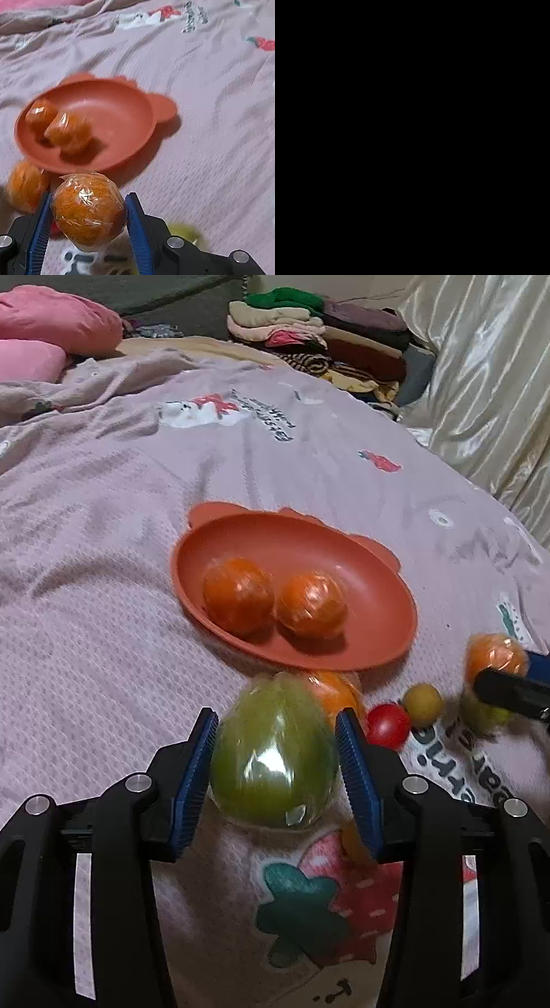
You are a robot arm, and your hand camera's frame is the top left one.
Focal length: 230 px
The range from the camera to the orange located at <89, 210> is 96 mm.
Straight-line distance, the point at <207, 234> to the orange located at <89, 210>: 89 mm.
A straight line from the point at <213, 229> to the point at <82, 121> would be 141 mm long.
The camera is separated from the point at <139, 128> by 210 mm.
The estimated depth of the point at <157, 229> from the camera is 89 mm.
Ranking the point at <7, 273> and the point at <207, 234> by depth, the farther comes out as the point at <207, 234>.
